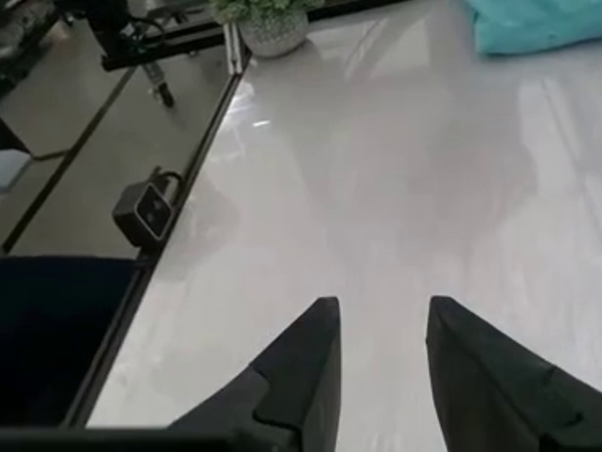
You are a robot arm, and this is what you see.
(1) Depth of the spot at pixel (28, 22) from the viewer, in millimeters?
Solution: 3825 mm
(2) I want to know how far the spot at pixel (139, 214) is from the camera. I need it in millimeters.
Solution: 519 mm
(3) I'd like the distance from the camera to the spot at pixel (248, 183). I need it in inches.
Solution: 22.4 in
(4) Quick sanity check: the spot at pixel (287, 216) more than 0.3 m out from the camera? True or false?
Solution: true
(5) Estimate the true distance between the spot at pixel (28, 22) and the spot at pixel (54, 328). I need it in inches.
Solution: 155.7 in
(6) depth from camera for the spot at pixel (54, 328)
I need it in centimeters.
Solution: 56.9 cm
